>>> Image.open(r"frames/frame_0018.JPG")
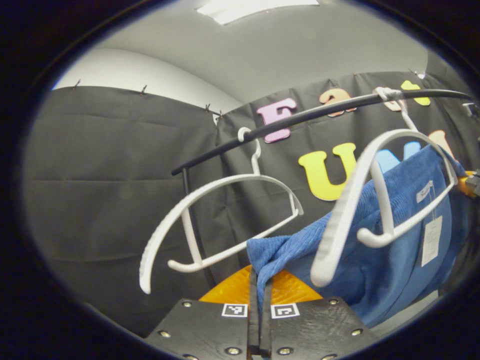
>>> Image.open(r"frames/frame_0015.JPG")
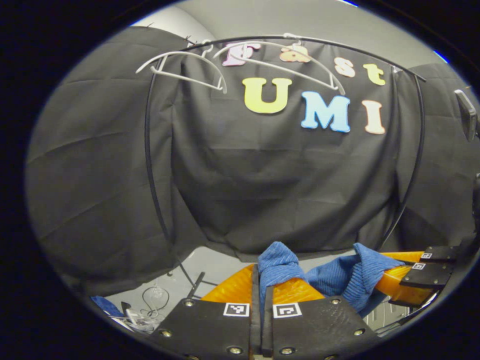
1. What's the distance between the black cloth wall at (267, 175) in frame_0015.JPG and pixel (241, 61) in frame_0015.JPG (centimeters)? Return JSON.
{"answer_cm": 90.0}
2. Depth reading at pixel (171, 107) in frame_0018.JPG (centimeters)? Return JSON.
{"answer_cm": 95.0}
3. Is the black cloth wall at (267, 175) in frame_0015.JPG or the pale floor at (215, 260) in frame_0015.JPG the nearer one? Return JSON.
{"answer": "black cloth wall"}
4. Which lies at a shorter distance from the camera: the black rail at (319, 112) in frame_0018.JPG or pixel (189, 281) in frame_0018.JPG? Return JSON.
{"answer": "black rail at (319, 112) in frame_0018.JPG"}
